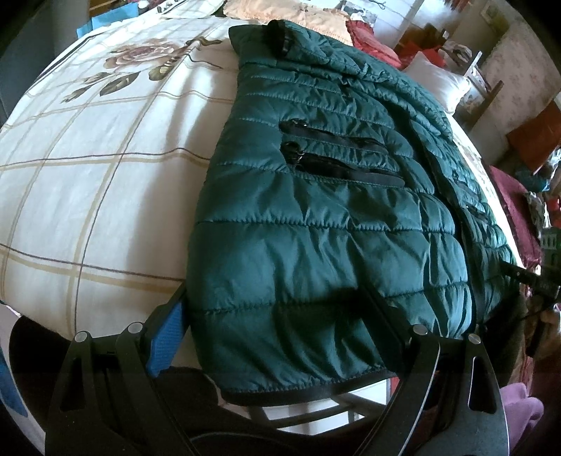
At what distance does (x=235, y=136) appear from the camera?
0.466 feet

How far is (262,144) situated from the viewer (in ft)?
0.468

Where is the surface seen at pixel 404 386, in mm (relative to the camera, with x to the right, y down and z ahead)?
(37, 46, 42)

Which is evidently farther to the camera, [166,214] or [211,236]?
[166,214]

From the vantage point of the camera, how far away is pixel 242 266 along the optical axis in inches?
3.89

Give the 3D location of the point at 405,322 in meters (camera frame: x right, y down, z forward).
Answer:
(0.052, 0.038, 0.072)

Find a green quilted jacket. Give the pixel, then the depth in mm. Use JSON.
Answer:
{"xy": [316, 218], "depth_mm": 121}

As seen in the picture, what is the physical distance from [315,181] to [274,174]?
1.12 inches

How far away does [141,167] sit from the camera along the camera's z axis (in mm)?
139

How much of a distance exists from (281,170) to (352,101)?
162mm

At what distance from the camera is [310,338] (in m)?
0.093

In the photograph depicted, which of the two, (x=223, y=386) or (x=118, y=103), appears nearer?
(x=223, y=386)

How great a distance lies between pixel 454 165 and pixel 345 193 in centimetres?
28.1

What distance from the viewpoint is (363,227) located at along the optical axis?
0.123 m

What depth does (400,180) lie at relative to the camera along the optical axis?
161mm

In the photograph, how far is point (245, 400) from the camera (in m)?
0.081

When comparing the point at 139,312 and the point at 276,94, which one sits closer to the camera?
the point at 139,312

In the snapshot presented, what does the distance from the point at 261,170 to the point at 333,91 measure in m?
0.177

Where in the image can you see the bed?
(88,175)
